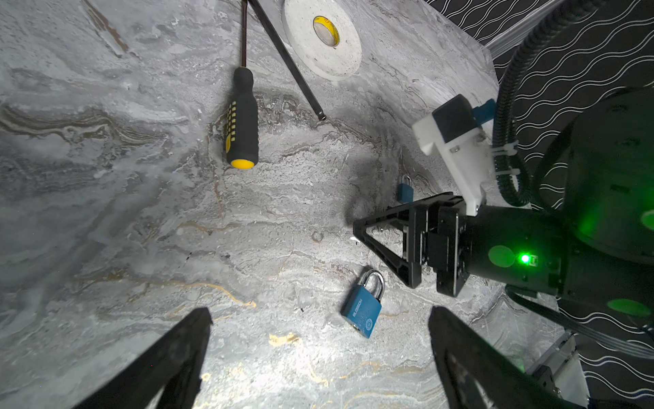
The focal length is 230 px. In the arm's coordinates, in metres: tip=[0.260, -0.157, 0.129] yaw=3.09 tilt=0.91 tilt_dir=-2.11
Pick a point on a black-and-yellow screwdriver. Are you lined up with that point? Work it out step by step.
Black-and-yellow screwdriver: pixel (242, 126)
Where the gripper would land if lowered vertically: (245, 296)
Offset right in the image ≈ -0.023 m
Offset up in the image ≈ 0.126 m
Image right, in the arm's axes = (cos(yaw), sin(yaw)) = (cos(3.09), sin(3.09)) = (-0.999, 0.052)
Image up, in the arm's axes = (-sin(yaw), cos(yaw)) = (-0.052, -0.999)
Move = offset right · image right + offset up · image up = -0.023 · (-0.999, 0.052) + 0.126 · (-0.052, -0.999) = (0.016, -0.127) m
New position = tip + move = (0.260, -0.157) + (0.016, -0.127) = (0.276, -0.284) m
Length of the move = √(0.016² + (-0.127)²) = 0.128 m
Lined up (within 0.02 m)? 0.128 ≥ 0.02, so no
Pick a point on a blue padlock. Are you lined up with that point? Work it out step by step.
Blue padlock: pixel (362, 308)
Where the gripper would land if lowered vertically: (245, 296)
Offset right in the image ≈ 0.116 m
Offset up in the image ≈ -0.017 m
Image right, in the arm's axes = (cos(yaw), sin(yaw)) = (cos(3.09), sin(3.09)) = (-0.999, 0.052)
Image up, in the arm's axes = (-sin(yaw), cos(yaw)) = (-0.052, -0.999)
Move = offset right · image right + offset up · image up = 0.116 · (-0.999, 0.052) + (-0.017) · (-0.052, -0.999) = (-0.115, 0.023) m
New position = tip + move = (0.260, -0.157) + (-0.115, 0.023) = (0.145, -0.134) m
Length of the move = √((-0.115)² + 0.023²) = 0.117 m
Lined up (within 0.02 m)? 0.117 ≥ 0.02, so no
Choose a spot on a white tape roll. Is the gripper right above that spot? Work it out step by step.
White tape roll: pixel (312, 19)
Where the gripper would land if lowered vertically: (245, 296)
Offset right in the image ≈ 0.050 m
Offset up in the image ≈ 0.304 m
Image right, in the arm's axes = (cos(yaw), sin(yaw)) = (cos(3.09), sin(3.09)) = (-0.999, 0.052)
Image up, in the arm's axes = (-sin(yaw), cos(yaw)) = (-0.052, -0.999)
Move = offset right · image right + offset up · image up = 0.050 · (-0.999, 0.052) + 0.304 · (-0.052, -0.999) = (-0.066, -0.301) m
New position = tip + move = (0.260, -0.157) + (-0.066, -0.301) = (0.194, -0.458) m
Length of the move = √((-0.066)² + (-0.301)²) = 0.308 m
Lined up (within 0.02 m)? 0.308 ≥ 0.02, so no
